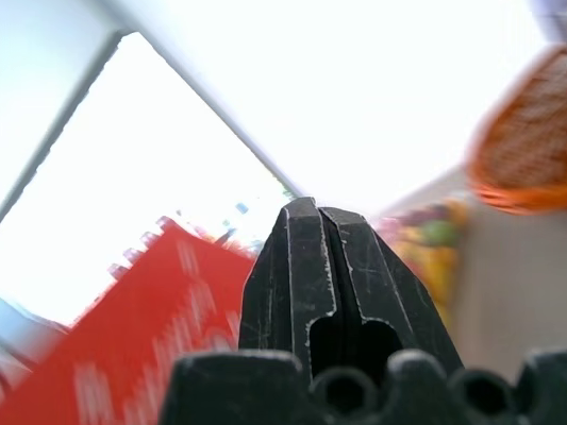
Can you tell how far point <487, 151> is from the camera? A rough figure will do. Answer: 406 mm
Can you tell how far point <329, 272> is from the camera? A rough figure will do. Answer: 66 mm
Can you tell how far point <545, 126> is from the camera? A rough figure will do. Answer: 381 mm
